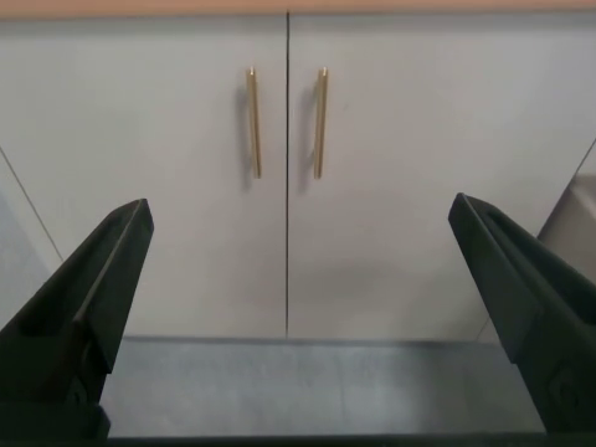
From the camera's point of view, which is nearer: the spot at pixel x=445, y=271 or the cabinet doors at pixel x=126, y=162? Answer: The cabinet doors at pixel x=126, y=162.
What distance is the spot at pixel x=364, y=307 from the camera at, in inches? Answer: Approx. 31.1 inches.
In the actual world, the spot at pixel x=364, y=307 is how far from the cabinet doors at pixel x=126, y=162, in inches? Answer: Approx. 20.1 inches.
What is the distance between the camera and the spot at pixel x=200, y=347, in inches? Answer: Approx. 37.2 inches.
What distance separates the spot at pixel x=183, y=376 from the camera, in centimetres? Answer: Approx. 89.2 centimetres.
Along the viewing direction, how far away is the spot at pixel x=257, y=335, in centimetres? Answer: Approx. 85.8 centimetres.
